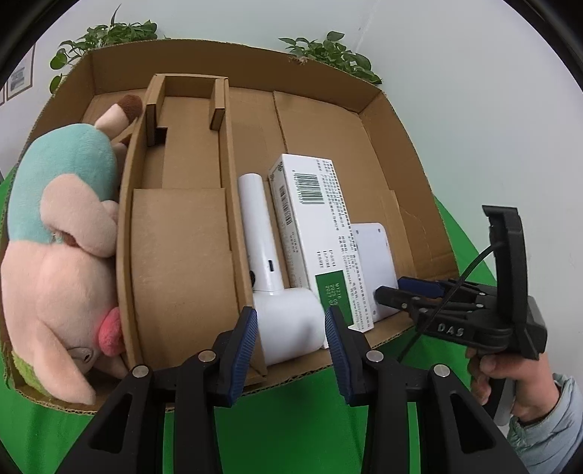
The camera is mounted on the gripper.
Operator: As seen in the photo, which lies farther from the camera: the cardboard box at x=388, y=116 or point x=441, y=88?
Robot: Farther: point x=441, y=88
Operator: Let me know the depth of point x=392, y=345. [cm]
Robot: 23 centimeters, roughly.
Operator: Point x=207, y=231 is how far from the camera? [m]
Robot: It's roughly 0.15 meters from the lens.
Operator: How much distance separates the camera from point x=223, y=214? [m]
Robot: The camera is 0.16 meters from point x=223, y=214.
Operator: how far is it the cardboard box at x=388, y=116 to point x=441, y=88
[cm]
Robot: Roughly 51 centimeters in a straight line.
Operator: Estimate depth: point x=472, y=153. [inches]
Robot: It's roughly 20 inches from the lens.
